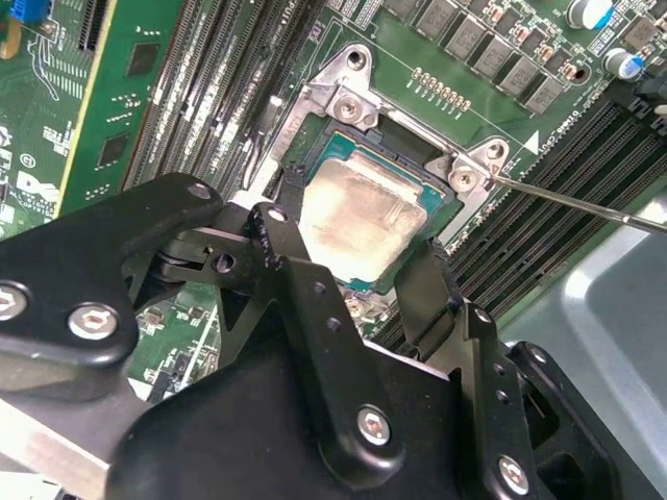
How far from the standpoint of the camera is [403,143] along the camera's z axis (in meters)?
0.139

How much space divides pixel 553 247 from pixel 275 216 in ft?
0.373

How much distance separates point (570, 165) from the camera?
0.142 m

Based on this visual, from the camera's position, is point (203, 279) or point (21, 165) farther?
point (21, 165)

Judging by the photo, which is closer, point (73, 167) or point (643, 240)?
point (73, 167)

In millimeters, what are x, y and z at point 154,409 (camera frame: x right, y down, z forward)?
(-25, 23, 58)

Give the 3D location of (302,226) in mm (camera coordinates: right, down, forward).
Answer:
(-10, -8, 149)

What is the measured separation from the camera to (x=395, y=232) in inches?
5.93

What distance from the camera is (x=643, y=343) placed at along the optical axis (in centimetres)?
13.6

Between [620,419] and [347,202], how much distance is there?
11.2 cm

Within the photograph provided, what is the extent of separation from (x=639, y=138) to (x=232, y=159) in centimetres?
13.6

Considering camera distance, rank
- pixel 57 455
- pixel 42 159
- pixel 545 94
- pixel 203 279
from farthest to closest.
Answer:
pixel 42 159
pixel 545 94
pixel 203 279
pixel 57 455

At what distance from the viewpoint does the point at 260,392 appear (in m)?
0.065

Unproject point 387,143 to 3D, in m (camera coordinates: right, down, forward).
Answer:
(0.019, -0.035, 0.139)

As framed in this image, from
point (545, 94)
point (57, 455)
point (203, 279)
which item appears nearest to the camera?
point (57, 455)

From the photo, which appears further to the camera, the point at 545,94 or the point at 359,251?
the point at 359,251

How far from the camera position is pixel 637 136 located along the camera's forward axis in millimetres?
135

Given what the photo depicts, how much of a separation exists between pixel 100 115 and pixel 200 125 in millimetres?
33

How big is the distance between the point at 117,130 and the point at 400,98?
0.283 ft

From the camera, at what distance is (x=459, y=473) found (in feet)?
0.227

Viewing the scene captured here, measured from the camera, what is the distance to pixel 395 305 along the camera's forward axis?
0.181 metres

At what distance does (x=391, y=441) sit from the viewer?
0.061m

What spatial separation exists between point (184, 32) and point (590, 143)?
0.436ft
